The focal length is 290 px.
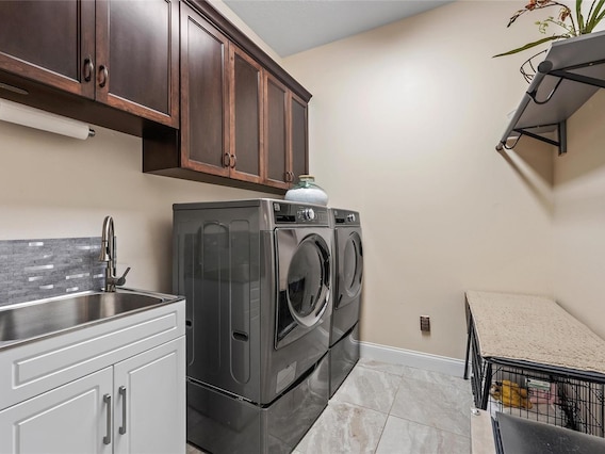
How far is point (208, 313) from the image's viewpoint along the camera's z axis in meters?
1.53

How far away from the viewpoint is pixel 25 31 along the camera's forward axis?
3.28ft

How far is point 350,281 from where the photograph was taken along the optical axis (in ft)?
7.58

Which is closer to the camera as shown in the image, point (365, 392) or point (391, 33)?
point (365, 392)

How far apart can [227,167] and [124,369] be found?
120 cm

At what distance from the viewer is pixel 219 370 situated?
148 centimetres

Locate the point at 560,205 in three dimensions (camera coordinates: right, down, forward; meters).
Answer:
(1.74, -0.15, 1.85)

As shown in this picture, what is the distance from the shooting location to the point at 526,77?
1.56 meters

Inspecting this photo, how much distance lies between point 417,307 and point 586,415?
1.16 m

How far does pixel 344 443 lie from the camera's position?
159 cm

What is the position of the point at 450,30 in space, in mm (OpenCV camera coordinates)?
(1206, -1602, 2284)

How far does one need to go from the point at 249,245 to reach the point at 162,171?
0.77m

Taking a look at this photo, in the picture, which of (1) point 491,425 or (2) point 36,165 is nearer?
(1) point 491,425

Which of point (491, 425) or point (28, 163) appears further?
point (28, 163)

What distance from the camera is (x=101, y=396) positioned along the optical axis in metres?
0.99

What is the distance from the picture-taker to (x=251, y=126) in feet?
6.83

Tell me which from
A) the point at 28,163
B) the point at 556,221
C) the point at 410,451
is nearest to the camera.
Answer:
the point at 28,163

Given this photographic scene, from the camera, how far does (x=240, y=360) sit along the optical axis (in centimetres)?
140

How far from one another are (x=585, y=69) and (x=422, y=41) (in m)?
1.54

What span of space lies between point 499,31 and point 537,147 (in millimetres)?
936

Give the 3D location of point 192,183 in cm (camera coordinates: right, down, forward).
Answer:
(-77, -30, 204)

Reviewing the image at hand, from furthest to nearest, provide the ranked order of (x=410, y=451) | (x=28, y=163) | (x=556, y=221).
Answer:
(x=556, y=221), (x=410, y=451), (x=28, y=163)

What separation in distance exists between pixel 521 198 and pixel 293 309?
1.89 m
